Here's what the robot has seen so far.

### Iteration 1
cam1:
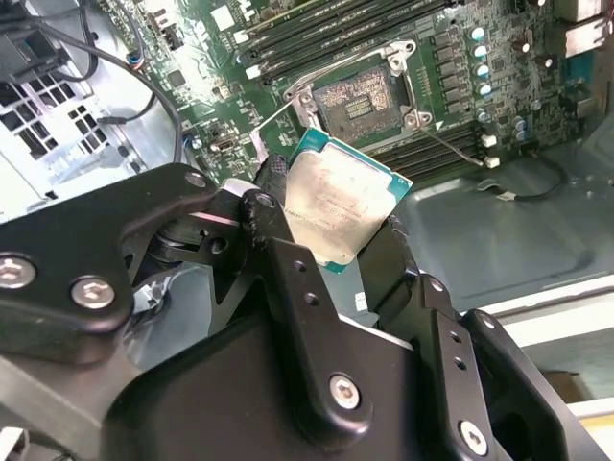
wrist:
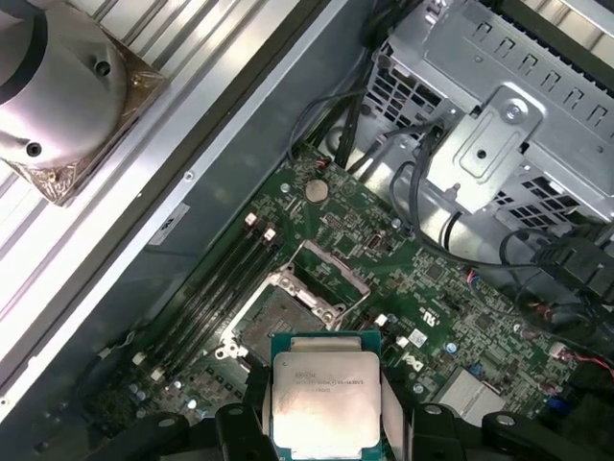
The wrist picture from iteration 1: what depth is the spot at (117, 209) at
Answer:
0.358 m

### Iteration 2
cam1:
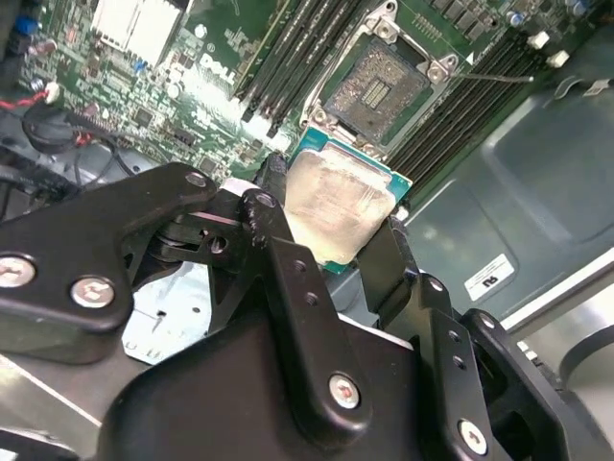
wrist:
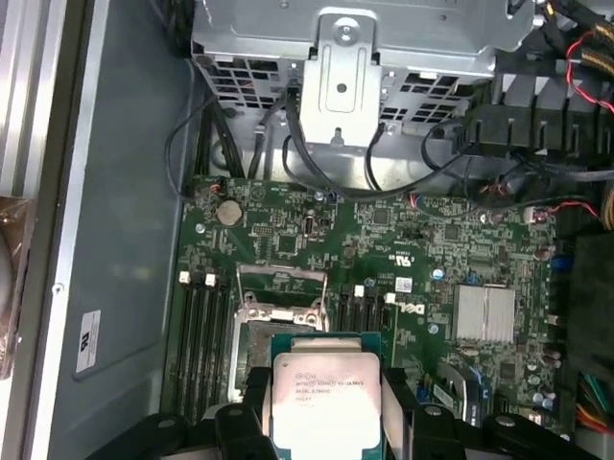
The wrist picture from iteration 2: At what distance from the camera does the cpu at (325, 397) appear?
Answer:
0.151 m
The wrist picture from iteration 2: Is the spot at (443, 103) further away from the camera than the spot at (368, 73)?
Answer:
yes

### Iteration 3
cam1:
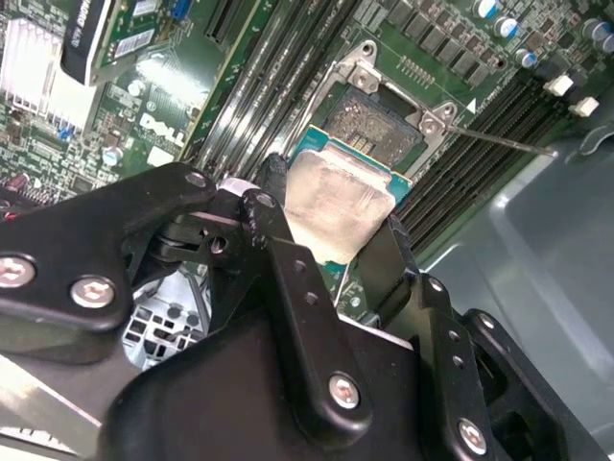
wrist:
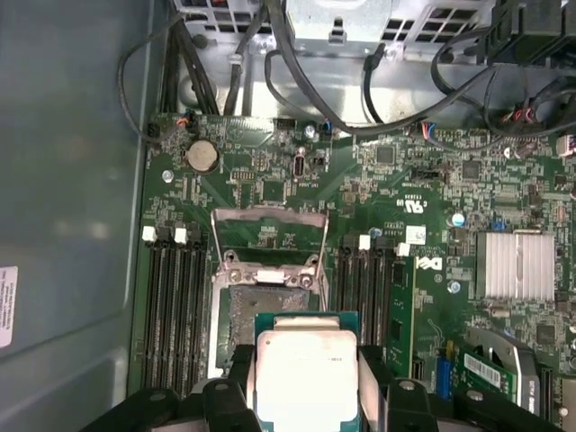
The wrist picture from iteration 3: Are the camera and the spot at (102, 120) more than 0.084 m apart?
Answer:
yes
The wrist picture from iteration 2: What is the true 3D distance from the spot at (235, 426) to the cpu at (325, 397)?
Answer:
0.058 m
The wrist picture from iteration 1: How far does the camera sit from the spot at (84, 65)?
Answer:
0.310 m
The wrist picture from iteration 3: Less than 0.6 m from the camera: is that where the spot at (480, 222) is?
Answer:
yes
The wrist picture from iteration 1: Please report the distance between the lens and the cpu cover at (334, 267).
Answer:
0.328 m
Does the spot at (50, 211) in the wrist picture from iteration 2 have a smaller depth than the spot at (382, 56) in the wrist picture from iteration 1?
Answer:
yes
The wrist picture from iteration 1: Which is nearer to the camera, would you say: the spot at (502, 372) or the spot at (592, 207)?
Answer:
the spot at (592, 207)
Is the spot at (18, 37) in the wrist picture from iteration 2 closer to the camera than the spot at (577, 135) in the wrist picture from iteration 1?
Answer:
no
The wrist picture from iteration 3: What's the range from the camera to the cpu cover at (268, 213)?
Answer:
0.237 m
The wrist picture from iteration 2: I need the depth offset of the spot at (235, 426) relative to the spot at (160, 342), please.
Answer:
-0.193 m
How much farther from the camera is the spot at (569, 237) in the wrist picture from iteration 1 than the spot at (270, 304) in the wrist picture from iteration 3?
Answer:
0.037 m
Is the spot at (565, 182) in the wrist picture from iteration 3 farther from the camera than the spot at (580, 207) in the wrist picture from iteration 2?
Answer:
no
